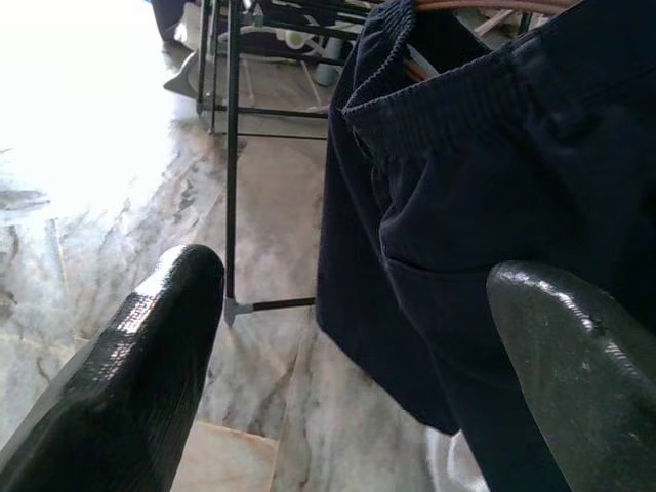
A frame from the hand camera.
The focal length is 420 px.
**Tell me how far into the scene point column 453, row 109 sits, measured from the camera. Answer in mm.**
165 millimetres

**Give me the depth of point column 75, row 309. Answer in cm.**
77.4 centimetres

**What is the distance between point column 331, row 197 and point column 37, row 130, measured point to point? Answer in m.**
1.083 metres

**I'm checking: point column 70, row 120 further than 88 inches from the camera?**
no

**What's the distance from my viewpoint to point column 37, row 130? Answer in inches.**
41.5 inches

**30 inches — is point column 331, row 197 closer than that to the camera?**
yes

